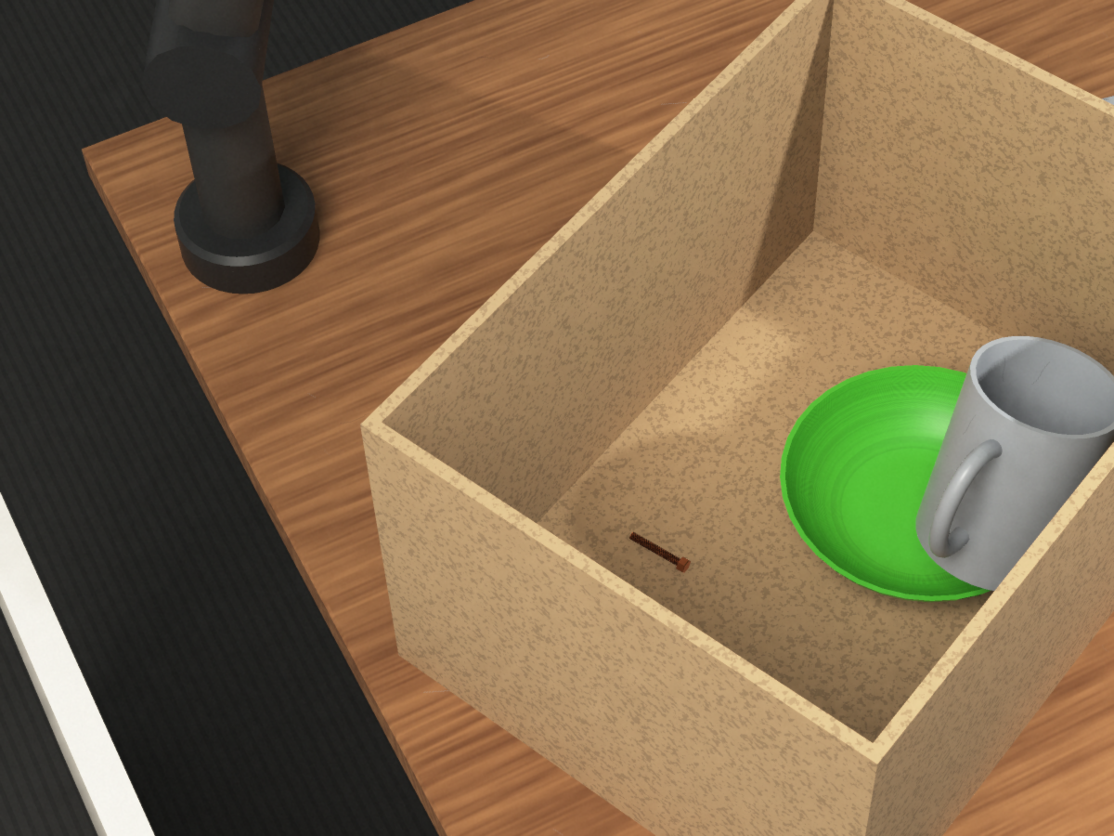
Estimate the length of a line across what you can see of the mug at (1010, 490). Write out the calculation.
Actual size ~ 13.6 cm
Opposite edges: (977, 585), (1062, 343)
Size in pixels = sqrt((1062 - 977)**2 + (585 - 343)**2) = 256 px
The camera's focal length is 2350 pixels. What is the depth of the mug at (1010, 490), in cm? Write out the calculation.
Depth = focal length * actual size / size in pixels = 2350 * 13.6 / 256 = 124.8 cm
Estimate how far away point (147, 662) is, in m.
2.15
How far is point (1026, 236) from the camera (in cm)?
135.1
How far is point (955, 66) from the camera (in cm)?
129.3
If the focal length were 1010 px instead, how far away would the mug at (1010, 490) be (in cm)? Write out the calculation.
Depth = focal length * actual size / size in pixels = 1010 * 13.6 / 256 = 53.7 cm
